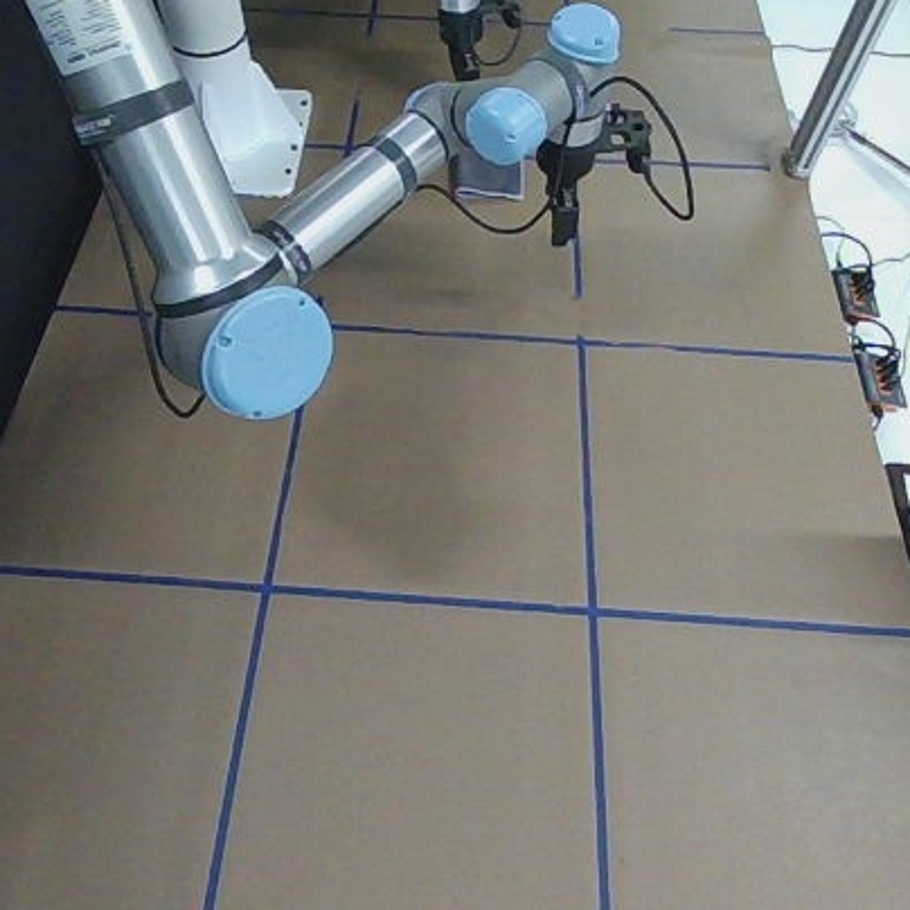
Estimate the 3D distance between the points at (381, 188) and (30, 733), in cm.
72.3
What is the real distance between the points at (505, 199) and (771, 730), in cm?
87.0
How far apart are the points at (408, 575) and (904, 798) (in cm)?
58.7
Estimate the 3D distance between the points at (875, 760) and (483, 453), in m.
0.562
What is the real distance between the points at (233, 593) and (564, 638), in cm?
40.4
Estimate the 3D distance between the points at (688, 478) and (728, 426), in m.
0.109
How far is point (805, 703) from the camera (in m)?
0.945
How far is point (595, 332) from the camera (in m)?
1.251
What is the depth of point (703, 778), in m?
0.904
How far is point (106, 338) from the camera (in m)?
1.234
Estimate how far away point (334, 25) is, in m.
1.693
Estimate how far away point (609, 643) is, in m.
0.983
